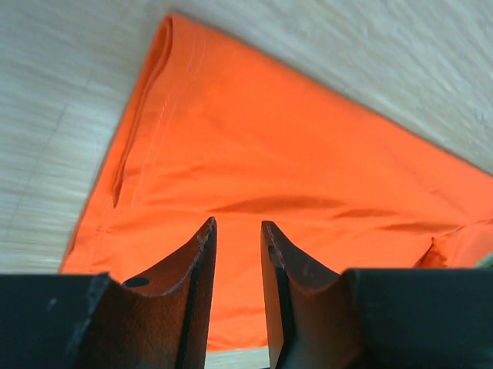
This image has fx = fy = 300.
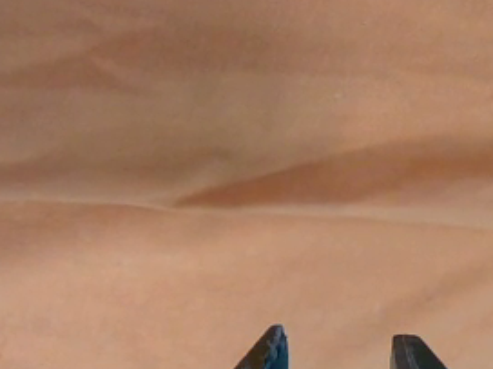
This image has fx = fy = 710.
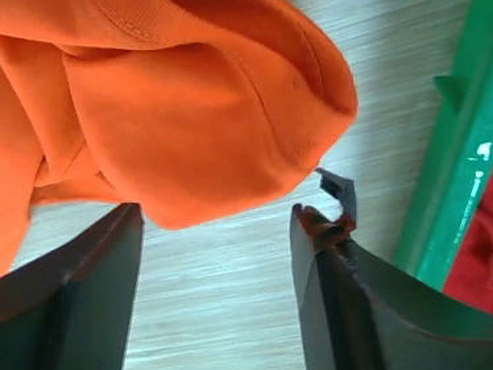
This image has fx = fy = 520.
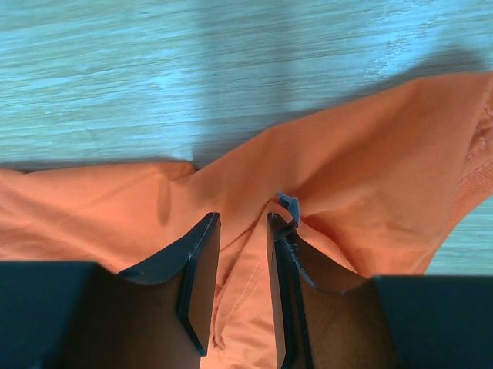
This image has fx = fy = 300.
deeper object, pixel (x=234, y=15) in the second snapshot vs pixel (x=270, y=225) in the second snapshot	pixel (x=270, y=225) in the second snapshot
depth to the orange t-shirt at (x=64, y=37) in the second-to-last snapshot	6.7 in
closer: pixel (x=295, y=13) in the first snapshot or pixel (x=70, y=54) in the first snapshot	pixel (x=70, y=54) in the first snapshot
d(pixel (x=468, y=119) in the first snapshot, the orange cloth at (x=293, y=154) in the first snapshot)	7.2 in
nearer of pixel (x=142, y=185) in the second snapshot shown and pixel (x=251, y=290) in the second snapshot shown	pixel (x=142, y=185) in the second snapshot shown
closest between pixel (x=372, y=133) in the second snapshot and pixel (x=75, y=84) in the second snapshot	pixel (x=75, y=84) in the second snapshot
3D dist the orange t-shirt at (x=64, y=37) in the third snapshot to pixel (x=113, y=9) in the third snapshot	0.8 in
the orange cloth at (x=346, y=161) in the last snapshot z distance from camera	5.5 in
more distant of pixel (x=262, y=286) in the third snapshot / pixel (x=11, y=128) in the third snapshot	pixel (x=262, y=286) in the third snapshot
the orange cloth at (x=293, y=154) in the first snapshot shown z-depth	9.1 in
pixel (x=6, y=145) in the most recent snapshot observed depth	7.0 in
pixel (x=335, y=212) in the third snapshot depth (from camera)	10.4 in
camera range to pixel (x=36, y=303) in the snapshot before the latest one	3.0 in
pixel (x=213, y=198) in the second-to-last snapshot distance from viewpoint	7.2 in
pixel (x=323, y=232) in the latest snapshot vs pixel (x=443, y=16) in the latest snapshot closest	pixel (x=443, y=16) in the latest snapshot
